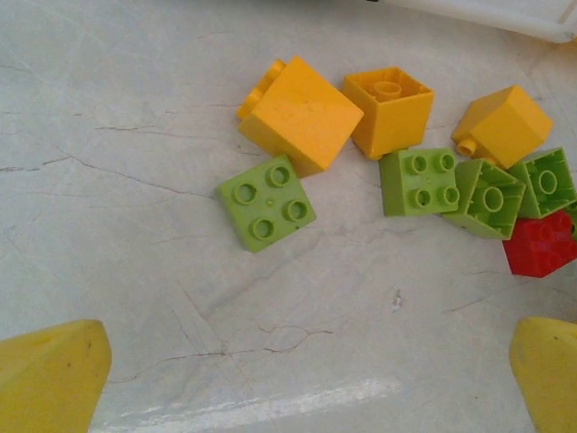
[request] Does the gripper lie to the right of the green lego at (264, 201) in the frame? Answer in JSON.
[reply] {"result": true}
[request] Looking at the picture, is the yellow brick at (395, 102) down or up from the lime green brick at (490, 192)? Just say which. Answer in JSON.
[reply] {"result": "up"}
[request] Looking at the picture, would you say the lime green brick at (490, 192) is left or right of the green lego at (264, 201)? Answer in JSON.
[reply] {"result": "right"}
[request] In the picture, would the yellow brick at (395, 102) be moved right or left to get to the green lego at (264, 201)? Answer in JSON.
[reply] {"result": "left"}
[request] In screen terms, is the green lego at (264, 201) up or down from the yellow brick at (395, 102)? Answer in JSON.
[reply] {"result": "down"}
